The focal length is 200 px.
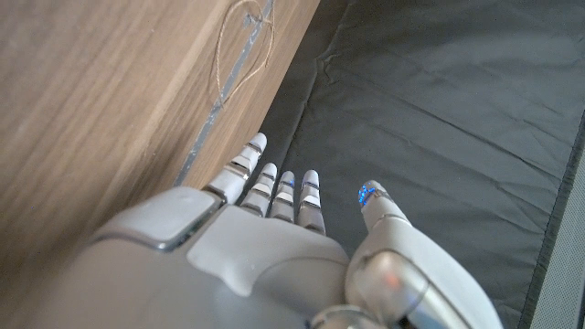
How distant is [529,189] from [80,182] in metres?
0.89

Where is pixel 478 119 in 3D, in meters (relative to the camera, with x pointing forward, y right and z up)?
(0.563, 0.506, 0.134)

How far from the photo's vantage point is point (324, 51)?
54.0 cm

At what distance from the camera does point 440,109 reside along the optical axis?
21.79 inches

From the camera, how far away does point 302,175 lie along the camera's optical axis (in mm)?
503

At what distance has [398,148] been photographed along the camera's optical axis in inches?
20.99

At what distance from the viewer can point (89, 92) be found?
0.327 feet

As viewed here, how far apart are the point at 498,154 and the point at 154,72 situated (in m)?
0.78

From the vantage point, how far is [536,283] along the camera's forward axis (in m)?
0.55

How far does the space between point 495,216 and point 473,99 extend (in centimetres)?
30.1

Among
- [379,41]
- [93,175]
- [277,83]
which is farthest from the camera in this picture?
[379,41]

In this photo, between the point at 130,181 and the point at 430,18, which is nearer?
the point at 130,181

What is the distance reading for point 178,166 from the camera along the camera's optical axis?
0.689 feet

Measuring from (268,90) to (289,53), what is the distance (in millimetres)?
111

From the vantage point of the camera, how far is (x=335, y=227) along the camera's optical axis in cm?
50.5

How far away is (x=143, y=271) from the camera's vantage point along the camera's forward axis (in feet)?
0.16

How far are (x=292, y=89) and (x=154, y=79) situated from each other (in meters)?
0.42

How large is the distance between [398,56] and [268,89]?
383 millimetres

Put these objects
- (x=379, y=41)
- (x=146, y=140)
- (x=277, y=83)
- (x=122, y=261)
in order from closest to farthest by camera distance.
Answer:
(x=122, y=261)
(x=146, y=140)
(x=277, y=83)
(x=379, y=41)

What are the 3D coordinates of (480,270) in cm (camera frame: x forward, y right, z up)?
(53.1, 48.2, -24.0)

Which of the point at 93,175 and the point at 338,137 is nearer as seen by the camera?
the point at 93,175

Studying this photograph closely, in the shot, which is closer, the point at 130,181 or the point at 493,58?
the point at 130,181

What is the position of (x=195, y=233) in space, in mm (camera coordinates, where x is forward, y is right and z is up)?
(62, -31, -18)
